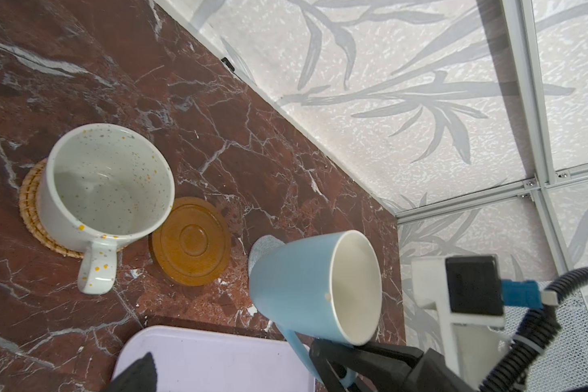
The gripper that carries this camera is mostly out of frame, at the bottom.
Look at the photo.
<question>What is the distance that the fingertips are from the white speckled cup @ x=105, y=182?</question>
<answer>Distance is 11.2 inches.</answer>
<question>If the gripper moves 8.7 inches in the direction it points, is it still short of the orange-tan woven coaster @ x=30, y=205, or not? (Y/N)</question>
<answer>N.</answer>
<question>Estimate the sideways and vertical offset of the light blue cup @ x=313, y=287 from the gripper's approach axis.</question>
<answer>The alignment correction needed for the light blue cup @ x=313, y=287 in the gripper's frame is 0.8 inches right and 1.7 inches down.</answer>
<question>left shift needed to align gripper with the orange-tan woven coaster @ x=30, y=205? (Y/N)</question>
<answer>Y.</answer>
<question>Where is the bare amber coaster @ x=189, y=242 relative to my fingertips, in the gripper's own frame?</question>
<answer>It's 4.8 inches left, 3.8 inches down and 9.6 inches forward.</answer>
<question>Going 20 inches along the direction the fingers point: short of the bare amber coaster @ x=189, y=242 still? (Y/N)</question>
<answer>N.</answer>
